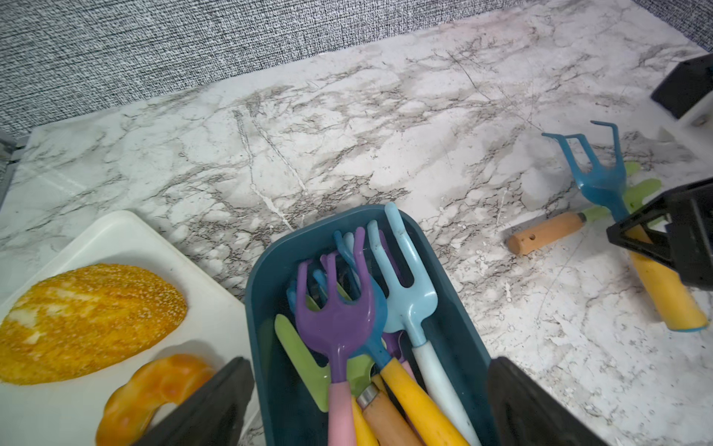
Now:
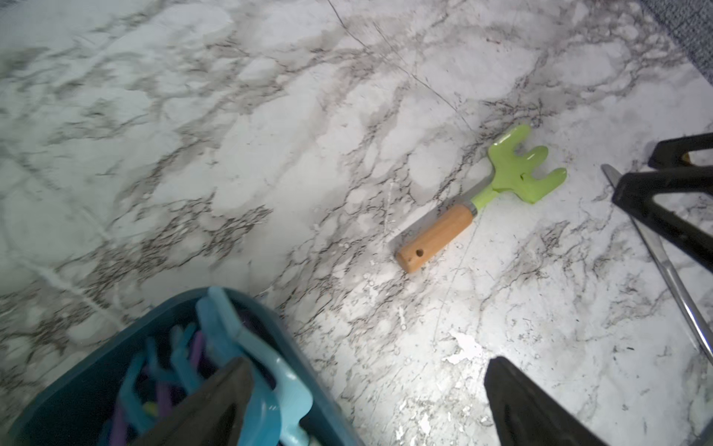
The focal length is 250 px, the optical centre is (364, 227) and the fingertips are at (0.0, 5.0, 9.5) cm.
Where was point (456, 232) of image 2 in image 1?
[567, 232]
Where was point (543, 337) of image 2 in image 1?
[659, 351]
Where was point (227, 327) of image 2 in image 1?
[395, 226]
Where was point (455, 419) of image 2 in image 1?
[557, 395]
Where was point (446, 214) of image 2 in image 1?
[555, 218]
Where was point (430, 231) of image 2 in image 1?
[540, 226]
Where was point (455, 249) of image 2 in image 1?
[561, 250]
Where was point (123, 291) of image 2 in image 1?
[306, 221]
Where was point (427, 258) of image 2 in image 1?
[535, 247]
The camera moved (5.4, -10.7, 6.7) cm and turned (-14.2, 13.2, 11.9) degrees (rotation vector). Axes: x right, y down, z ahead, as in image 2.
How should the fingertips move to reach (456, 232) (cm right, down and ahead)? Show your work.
Match in image 1: (567, 232)
Lens distortion: small
With the camera's turn undone = (567, 232) rotated by (14.2, -13.2, -11.9) degrees = (483, 140)
Disparity in y = 140 - 232 = -92 px
Pixels from centre = 140 - 227 = -87 px
Depth = (focal length * move down - pixels from centre * move ahead) / disparity = (250 * (-10.7) - (-87) * 6.7) / (-92) = (-2675 - (-582.9)) / (-92) = -2092.1 / (-92) = 22.7 cm
Right of the camera = (x - centre x) * depth / focal length = (456 - 364) * 22.7 / 250 = 8.4 cm
Down from the camera = (y - centre y) * depth / focal length = (232 - 227) * 22.7 / 250 = 0.5 cm
From the fingertips = (right, down, depth) - fingertips = (8.4, 0.5, 22.7) - (0.0, 5.0, 9.5) = (8.4, -4.5, 13.2) cm
Is that point where the fingertips would close? no
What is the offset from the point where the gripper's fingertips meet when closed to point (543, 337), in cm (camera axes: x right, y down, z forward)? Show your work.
Match in image 1: (659, 351)
Lens distortion: small
With the camera's turn undone = (659, 351) rotated by (14.2, -13.2, -11.9) degrees = (547, 223)
Disparity in y = 223 - 337 = -114 px
Pixels from centre = 223 - 227 = -4 px
Depth = (focal length * move down - pixels from centre * move ahead) / disparity = (250 * (-10.7) - (-4) * 6.7) / (-114) = (-2675 - (-26.8)) / (-114) = -2648.2 / (-114) = 23.2 cm
Right of the camera ~ 16.6 cm
Down from the camera ~ 9.6 cm
From the fingertips = (right, down, depth) - fingertips = (16.6, 9.6, 23.2) - (0.0, 5.0, 9.5) = (16.6, 4.6, 13.7) cm
Is that point where the fingertips would close? no
